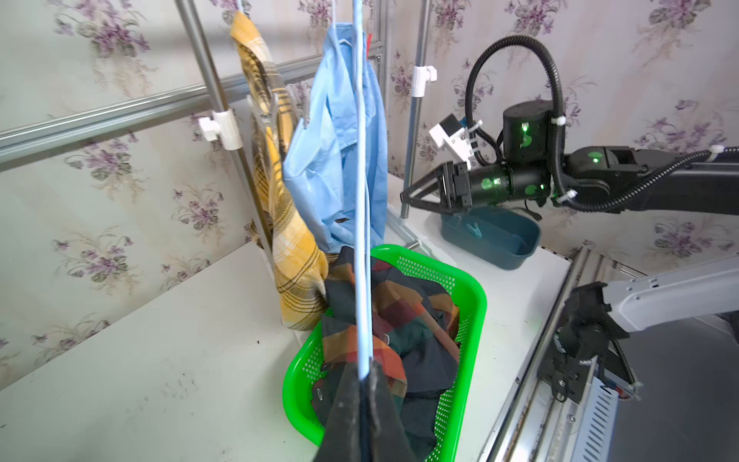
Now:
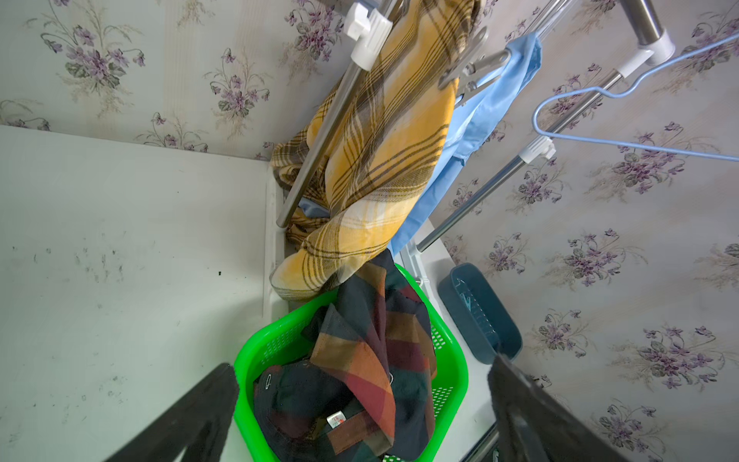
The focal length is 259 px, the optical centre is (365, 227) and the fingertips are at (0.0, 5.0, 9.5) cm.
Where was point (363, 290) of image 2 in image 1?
[342, 288]
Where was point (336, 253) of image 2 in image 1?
[290, 281]
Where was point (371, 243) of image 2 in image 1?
[303, 260]
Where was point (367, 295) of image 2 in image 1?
[347, 290]
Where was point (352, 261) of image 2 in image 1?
[311, 277]
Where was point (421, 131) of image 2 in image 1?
[271, 173]
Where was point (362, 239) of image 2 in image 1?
[294, 262]
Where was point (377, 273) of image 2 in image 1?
[345, 270]
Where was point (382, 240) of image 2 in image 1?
[308, 252]
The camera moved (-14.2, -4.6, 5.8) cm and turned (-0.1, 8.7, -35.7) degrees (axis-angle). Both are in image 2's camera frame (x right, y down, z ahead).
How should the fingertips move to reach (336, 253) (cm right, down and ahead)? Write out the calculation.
Same point in image 1: (290, 281)
Lens distortion: small
With the camera's turn undone = (290, 281) rotated by (0.1, -8.7, 35.7) degrees = (229, 214)
Parallax in x = 229 - 336 = -107 px
Pixels from centre = 229 - 365 = -136 px
Depth = (focal length · move right - pixels from centre · move ahead) / parallax = (259 · (-14.2) - (-136) · 5.8) / (-107) = (-3677.8 - (-788.8)) / (-107) = -2889 / (-107) = 27.0 cm
Right of the camera ≈ -3.1 cm
Down from the camera ≈ 2.5 cm
From the fingertips = (right, down, depth) - fingertips = (-3.1, 2.5, 27.0) - (0.0, 5.0, 9.5) = (-3.1, -2.5, 17.5) cm
Between the fingers? no
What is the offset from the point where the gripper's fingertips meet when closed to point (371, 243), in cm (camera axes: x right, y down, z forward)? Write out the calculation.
Same point in image 1: (303, 260)
Lens distortion: small
With the camera's turn undone = (303, 260) rotated by (0.1, -8.7, 35.7) degrees = (254, 204)
Parallax in x = 254 - 371 = -117 px
Pixels from centre = 254 - 365 = -111 px
Depth = (focal length · move right - pixels from centre · move ahead) / parallax = (259 · (-14.2) - (-111) · 5.8) / (-117) = (-3677.8 - (-643.8)) / (-117) = -3034 / (-117) = 25.9 cm
Right of the camera = (x - centre x) · depth / focal length = (371 - 365) · 25.9 / 259 = 0.6 cm
Down from the camera = (y - centre y) · depth / focal length = (243 - 227) · 25.9 / 259 = 1.6 cm
From the fingertips = (right, down, depth) - fingertips = (0.6, 1.6, 25.9) - (0.0, 5.0, 9.5) = (0.6, -3.4, 16.4) cm
Between the fingers? no
